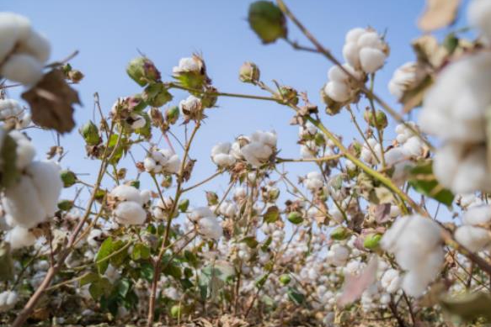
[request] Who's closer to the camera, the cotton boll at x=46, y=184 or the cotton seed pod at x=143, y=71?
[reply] The cotton boll is the nearer one.
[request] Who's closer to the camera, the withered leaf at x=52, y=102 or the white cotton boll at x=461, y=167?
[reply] The white cotton boll is the nearer one.
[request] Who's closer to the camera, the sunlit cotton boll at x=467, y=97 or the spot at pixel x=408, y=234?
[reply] The sunlit cotton boll at x=467, y=97 is the nearer one.
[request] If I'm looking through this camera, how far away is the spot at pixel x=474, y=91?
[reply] 40.2 cm.
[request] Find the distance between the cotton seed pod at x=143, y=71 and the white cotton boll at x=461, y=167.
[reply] Approximately 46.9 cm.
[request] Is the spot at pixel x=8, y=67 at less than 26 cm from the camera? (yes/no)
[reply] no
